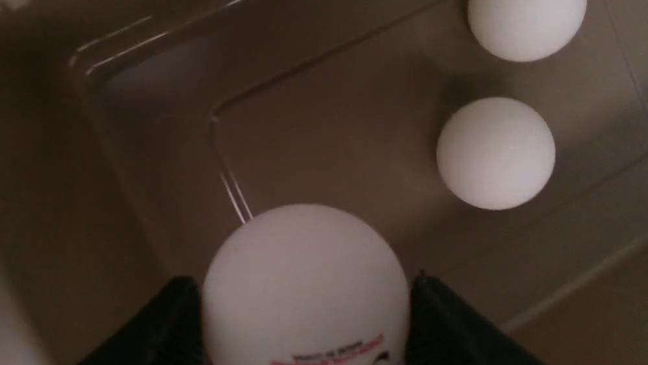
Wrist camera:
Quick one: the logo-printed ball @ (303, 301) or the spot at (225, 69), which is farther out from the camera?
The spot at (225, 69)
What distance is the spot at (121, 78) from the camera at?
0.194 m
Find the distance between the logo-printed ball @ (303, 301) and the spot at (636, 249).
0.210 m
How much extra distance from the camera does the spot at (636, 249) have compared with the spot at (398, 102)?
0.035 m
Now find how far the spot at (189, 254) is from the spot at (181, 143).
0.040 m
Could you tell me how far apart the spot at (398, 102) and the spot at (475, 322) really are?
0.137 m
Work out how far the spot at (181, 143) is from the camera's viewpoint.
0.201 m
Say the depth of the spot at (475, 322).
0.096 m
